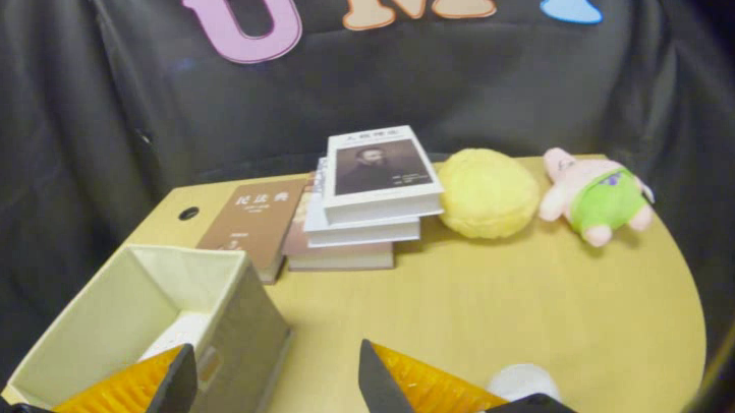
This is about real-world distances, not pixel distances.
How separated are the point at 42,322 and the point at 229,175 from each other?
0.784 meters

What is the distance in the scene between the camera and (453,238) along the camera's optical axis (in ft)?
1.699

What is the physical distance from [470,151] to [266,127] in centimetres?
59.4

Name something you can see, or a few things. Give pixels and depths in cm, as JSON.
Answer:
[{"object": "white shoe", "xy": [176, 335], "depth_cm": 37.9}, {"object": "storage box", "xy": [242, 342], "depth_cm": 27.9}, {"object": "brown book", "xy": [252, 220], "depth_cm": 57.4}, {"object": "wooden table", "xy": [538, 311], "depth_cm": 37.8}, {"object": "yellow plush", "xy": [487, 192], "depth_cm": 46.9}]

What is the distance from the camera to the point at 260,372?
12.37 inches

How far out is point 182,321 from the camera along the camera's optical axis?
0.398m

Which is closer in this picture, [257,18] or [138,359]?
[138,359]

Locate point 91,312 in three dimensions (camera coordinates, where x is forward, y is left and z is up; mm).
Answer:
(273, 315, -145)

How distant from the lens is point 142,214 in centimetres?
88.6

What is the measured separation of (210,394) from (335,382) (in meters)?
0.160

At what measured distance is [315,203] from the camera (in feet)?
1.738

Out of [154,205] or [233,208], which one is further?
[154,205]

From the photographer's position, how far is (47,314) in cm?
52.3

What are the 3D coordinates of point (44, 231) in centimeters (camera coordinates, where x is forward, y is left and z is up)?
(55.6, 81.6, -6.4)

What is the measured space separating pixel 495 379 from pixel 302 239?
36.1 cm

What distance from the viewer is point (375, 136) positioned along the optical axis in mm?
654

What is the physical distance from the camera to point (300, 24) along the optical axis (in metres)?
0.694

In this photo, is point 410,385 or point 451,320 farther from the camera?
point 451,320
